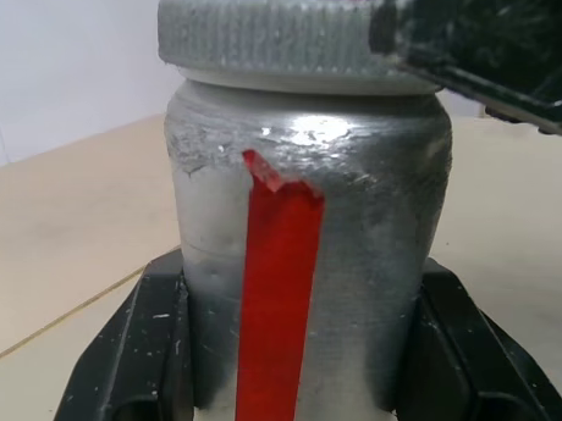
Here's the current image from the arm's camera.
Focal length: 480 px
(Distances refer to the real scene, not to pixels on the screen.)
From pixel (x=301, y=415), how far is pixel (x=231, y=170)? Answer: Around 1.5 inches.
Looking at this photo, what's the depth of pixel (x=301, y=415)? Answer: Around 2.8 inches.
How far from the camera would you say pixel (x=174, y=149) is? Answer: Around 2.6 inches.
